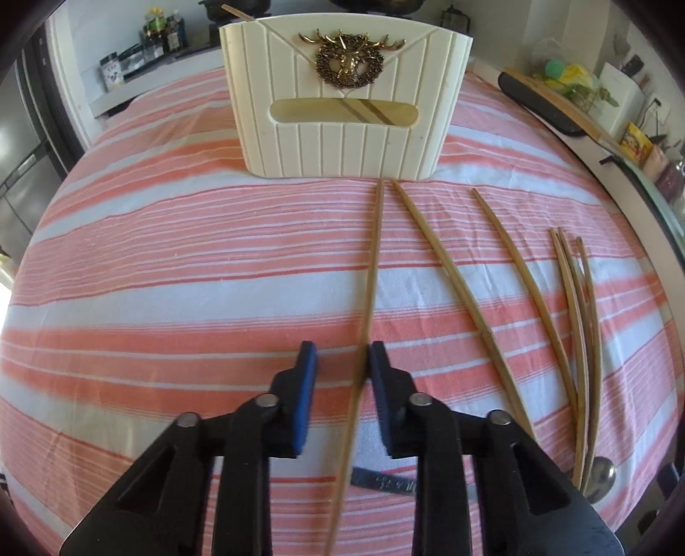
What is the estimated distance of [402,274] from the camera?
14.8 cm

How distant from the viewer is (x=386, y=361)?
0.329 ft

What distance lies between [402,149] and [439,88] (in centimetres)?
5.4

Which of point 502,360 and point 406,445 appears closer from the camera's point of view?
point 406,445

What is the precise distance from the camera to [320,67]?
0.112 metres

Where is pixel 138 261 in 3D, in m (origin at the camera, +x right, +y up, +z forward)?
(-0.141, 0.015, 0.145)

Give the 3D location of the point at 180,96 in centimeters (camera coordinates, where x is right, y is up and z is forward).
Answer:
(-28.0, 32.8, 31.2)

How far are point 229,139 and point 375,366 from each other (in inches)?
9.61

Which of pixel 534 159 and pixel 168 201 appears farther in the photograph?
pixel 534 159

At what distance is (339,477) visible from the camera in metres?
0.095

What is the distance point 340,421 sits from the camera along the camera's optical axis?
0.356ft

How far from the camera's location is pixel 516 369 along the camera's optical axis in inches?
4.76

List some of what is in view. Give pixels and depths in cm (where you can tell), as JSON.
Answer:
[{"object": "metal spoon", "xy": [600, 473]}, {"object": "cream utensil holder", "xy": [343, 111], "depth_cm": 14.2}]

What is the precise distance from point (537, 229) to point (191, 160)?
0.320 m

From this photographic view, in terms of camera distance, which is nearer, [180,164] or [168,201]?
[168,201]

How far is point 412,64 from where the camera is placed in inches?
4.29

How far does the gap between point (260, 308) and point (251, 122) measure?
12.3 centimetres

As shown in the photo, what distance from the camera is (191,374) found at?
0.375ft
